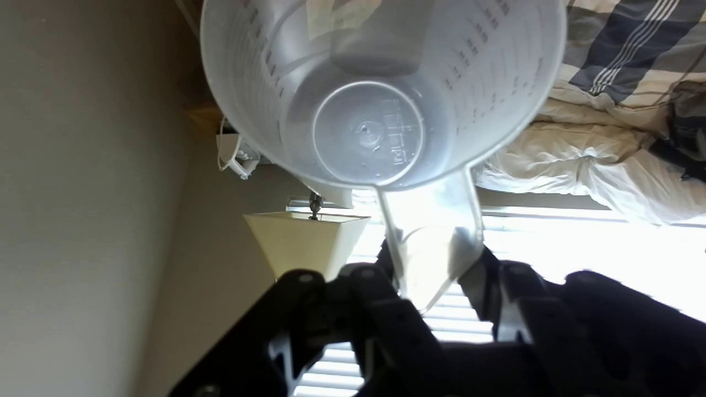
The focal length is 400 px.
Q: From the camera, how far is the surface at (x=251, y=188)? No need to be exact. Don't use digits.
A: One hundred seventy-nine centimetres.
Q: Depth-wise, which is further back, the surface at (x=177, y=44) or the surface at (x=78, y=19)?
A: The surface at (x=177, y=44).
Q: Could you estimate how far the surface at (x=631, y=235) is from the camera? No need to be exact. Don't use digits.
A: One hundred eighty centimetres.
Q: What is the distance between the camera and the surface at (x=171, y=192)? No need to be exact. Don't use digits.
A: One hundred sixty-five centimetres.
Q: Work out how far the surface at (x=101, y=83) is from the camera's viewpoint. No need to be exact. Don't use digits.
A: One hundred sixteen centimetres.
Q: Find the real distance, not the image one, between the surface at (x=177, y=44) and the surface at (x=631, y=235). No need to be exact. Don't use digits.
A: Two hundred six centimetres.
